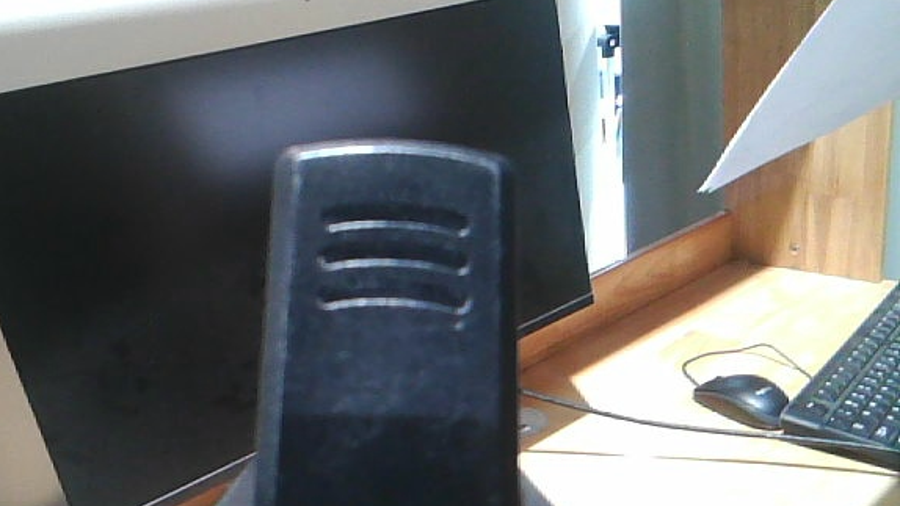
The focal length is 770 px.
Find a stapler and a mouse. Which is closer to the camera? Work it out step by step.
Stapler: at (388, 367), depth ≈ 9.7 cm
Mouse: at (740, 400), depth ≈ 80.0 cm
Compare the depths: 9.7 < 80.0
Answer: stapler
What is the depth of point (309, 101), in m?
0.62
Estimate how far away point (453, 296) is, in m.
0.10
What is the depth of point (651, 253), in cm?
108.8
